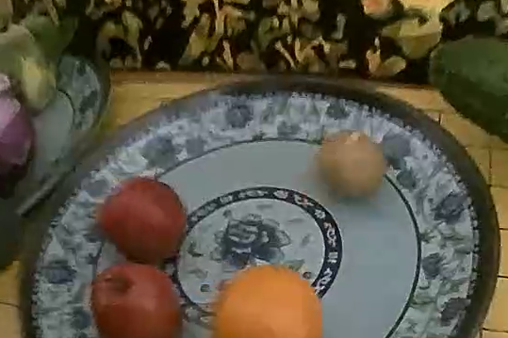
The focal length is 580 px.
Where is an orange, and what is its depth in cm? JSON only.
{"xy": [270, 322], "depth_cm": 16.4}
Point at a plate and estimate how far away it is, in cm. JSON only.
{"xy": [401, 266], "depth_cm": 20.0}
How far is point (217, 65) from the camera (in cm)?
31.3
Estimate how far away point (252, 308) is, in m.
0.166
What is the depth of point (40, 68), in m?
0.298
